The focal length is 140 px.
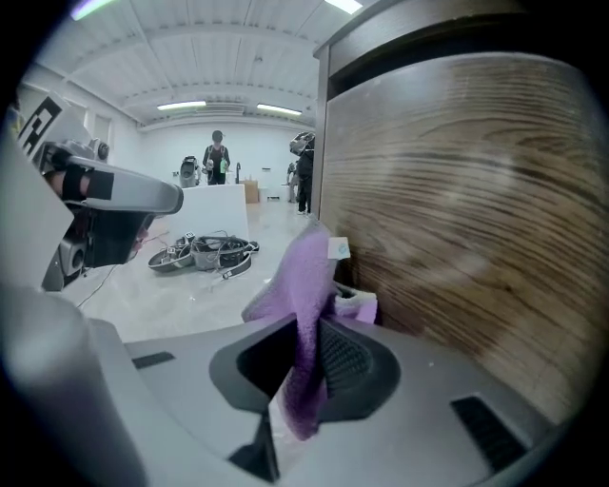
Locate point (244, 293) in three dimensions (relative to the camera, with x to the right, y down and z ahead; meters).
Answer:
(-0.382, 0.302, 0.803)

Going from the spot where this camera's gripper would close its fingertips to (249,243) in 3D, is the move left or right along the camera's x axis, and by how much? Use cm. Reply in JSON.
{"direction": "left", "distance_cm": 53.0}

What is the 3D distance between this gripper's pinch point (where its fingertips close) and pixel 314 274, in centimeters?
3.2

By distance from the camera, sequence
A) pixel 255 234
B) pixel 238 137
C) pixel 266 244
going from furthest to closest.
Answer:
pixel 238 137
pixel 255 234
pixel 266 244

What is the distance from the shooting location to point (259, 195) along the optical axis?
14.044ft

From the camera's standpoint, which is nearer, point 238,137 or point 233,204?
point 233,204

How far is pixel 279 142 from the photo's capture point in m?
4.14

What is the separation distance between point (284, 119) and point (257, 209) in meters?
3.32

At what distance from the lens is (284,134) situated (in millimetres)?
4084

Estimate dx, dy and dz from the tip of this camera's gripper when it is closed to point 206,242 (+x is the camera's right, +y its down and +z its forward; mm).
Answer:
(-849, -66, 962)

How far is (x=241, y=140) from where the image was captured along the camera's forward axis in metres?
3.65

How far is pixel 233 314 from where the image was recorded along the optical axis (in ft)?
2.14

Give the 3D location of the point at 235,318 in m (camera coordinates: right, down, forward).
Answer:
(-0.362, 0.377, 0.634)

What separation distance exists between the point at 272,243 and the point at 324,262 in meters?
1.44

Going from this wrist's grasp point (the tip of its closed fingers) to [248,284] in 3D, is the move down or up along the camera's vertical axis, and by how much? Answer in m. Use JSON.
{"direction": "down", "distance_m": 0.215}

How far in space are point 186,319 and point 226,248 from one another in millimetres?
666

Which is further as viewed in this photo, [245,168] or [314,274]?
[245,168]

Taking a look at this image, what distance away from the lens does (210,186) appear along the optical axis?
1054 millimetres

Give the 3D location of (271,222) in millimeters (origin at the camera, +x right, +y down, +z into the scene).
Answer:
(-579, -350, 2282)

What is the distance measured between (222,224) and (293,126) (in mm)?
4622

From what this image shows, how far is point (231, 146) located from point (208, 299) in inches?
186.75

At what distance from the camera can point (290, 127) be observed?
4.03 meters

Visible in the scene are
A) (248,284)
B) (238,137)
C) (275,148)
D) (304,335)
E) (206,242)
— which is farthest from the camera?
(275,148)

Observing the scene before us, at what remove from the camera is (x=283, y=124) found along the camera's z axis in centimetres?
381.1

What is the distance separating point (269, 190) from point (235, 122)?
2490mm

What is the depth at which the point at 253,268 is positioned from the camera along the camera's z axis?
1.05 metres

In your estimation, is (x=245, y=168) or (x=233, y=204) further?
(x=245, y=168)
